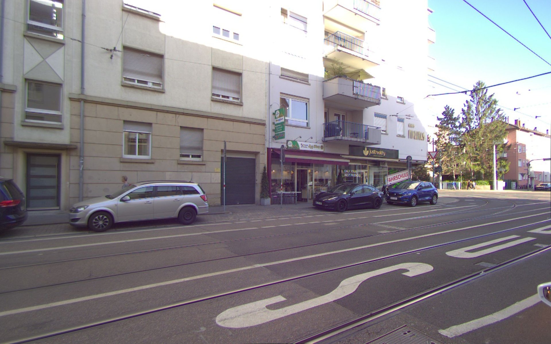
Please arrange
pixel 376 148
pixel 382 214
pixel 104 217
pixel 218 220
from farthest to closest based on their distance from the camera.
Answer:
1. pixel 376 148
2. pixel 382 214
3. pixel 218 220
4. pixel 104 217

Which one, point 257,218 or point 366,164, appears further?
point 366,164

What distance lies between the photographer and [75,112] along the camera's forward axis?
458 inches

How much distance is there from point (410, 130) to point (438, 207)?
474 inches

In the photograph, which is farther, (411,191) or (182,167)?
(411,191)

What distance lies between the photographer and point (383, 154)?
2286cm

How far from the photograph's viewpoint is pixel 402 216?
37.1ft

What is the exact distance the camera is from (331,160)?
18473mm

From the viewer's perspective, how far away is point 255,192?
16.5 m

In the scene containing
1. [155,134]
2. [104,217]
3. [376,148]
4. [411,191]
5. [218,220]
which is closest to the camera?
[104,217]

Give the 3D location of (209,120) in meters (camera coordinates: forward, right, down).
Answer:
(14.79, -3.54, -2.69)

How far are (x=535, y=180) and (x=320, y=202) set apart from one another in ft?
239

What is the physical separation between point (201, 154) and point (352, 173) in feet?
40.1

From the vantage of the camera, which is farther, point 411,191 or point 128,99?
point 411,191

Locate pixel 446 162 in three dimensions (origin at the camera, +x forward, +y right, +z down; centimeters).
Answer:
(6889, 4108, -267)

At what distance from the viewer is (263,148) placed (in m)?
16.7

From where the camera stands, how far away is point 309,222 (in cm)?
967

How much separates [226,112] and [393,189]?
37.3 feet

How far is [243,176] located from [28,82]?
10770 mm

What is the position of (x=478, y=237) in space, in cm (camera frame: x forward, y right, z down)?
(724, 515, 157)

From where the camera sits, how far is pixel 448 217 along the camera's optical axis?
1076 cm

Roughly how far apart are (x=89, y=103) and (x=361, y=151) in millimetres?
17099

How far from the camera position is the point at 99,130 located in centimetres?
1206
